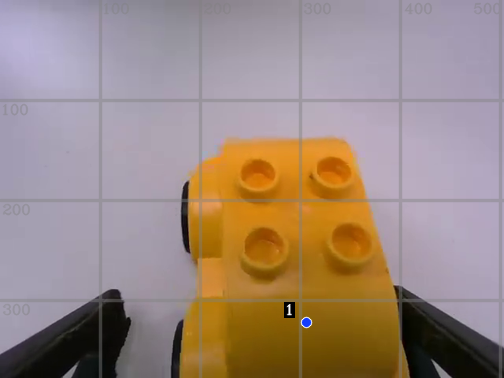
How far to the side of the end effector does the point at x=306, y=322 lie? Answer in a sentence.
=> The lateral shift required before the jaws line up with the point at x=306, y=322 is 0.011m right.
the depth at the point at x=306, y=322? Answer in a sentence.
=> The range from the camera to the point at x=306, y=322 is 0.067m.
